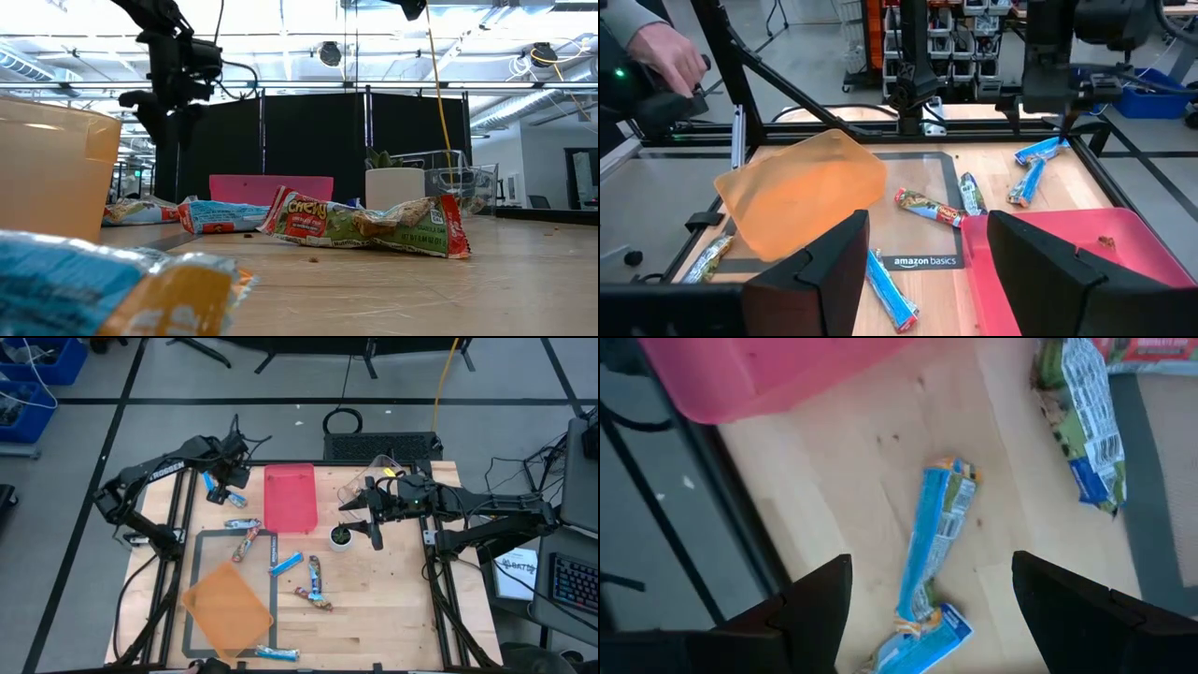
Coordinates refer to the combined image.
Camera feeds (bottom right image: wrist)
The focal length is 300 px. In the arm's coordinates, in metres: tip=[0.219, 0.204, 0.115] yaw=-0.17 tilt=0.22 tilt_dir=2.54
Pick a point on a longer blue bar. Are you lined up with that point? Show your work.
Longer blue bar: pixel (934, 540)
Going straight down, the gripper lands at: (946, 500)
Error right in the image ≈ -0.007 m
Error up in the image ≈ -0.030 m
Image right, in the arm's axes = (cos(yaw), sin(yaw)) = (cos(-0.17), sin(-0.17)) = (0.986, -0.169)
Image up, in the arm's axes = (-sin(yaw), cos(yaw)) = (0.169, 0.986)
Move = error right * image right + error up * image up = -0.007 * (0.986, -0.169) + (-0.030) * (0.169, 0.986) = (-0.012, -0.028) m
Target = tip + move = (0.219, 0.204) + (-0.012, -0.028) = (0.207, 0.176) m
Length of the move = sqrt((-0.012)^2 + (-0.028)^2) = 0.030 m
Lined up (within 0.02 m)? 0.030 >= 0.02, so no
